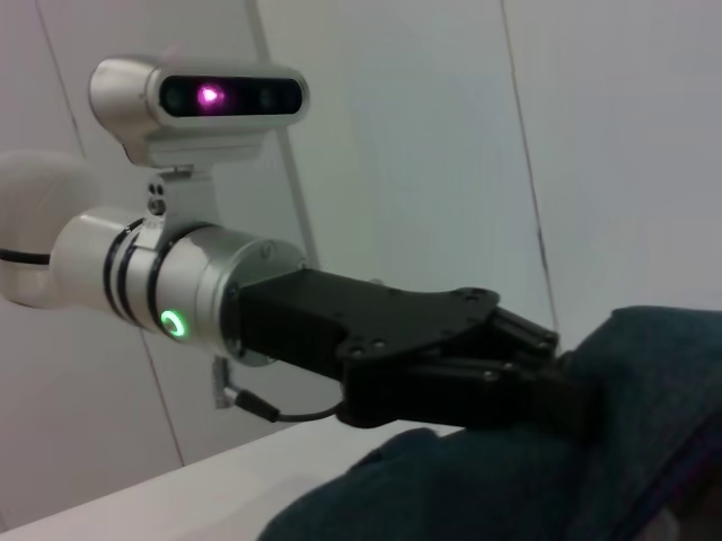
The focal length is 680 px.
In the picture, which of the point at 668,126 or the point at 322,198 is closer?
the point at 668,126

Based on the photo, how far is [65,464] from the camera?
1.337 metres

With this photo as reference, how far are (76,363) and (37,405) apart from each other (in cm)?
10.6

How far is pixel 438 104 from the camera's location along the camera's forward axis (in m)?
0.688

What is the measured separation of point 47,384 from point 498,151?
3.392 feet

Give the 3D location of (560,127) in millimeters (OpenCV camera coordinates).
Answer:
(148, -113, 532)

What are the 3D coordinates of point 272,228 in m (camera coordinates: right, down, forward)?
(-0.177, -0.083, 1.258)

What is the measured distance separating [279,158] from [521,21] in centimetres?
75.2

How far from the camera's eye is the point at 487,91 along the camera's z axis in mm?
604

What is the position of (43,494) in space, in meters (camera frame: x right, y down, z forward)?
(-0.633, 0.431, 1.342)

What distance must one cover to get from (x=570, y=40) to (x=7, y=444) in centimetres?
125.7

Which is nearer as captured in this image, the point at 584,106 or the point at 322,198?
the point at 584,106

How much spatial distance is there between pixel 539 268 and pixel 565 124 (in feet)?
0.503

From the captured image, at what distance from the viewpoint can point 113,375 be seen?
132.3cm

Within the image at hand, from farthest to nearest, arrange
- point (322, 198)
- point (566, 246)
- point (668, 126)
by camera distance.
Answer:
point (322, 198)
point (566, 246)
point (668, 126)

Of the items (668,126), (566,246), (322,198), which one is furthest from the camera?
(322,198)

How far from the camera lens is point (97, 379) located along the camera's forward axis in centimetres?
131.5

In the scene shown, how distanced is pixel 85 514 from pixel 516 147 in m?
0.537

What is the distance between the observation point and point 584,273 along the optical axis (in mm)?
572

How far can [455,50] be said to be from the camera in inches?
24.74

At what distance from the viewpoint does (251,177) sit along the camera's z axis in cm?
122.2

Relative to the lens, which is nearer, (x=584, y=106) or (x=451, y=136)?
(x=584, y=106)

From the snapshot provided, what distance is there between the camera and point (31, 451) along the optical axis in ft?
4.312
